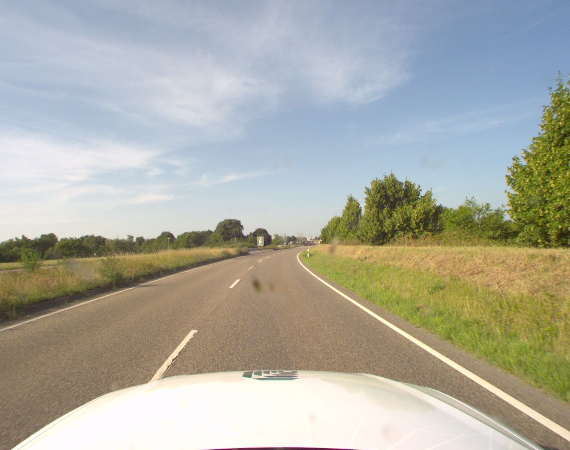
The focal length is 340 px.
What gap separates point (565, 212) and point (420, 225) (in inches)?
550

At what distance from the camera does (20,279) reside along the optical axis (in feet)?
34.5

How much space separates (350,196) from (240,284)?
97.1ft

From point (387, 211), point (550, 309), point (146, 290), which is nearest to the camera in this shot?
point (550, 309)

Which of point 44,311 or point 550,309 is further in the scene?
point 44,311

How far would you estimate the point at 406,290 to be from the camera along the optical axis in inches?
374

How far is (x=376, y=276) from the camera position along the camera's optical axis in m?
12.4

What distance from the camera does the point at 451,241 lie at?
1484 cm

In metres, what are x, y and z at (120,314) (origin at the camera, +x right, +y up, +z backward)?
(-3.64, -1.94, -7.11)

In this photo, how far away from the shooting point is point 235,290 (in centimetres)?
1101

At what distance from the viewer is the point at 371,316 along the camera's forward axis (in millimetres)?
7054

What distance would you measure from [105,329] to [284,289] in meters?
6.43

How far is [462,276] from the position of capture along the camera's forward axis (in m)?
8.39

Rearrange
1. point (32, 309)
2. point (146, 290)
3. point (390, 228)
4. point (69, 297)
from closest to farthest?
1. point (32, 309)
2. point (69, 297)
3. point (146, 290)
4. point (390, 228)

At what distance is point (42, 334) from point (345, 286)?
894cm

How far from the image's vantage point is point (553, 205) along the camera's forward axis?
8782mm

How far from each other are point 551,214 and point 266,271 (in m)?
13.3

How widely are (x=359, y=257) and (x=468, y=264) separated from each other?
26.1 feet

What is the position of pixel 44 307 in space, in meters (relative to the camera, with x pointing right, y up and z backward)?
(-5.93, -2.00, -7.81)

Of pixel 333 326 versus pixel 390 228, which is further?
pixel 390 228

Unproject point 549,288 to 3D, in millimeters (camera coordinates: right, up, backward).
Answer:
(4512, -1096, -6006)

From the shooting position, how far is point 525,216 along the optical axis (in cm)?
939

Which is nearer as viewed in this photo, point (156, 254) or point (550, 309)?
point (550, 309)
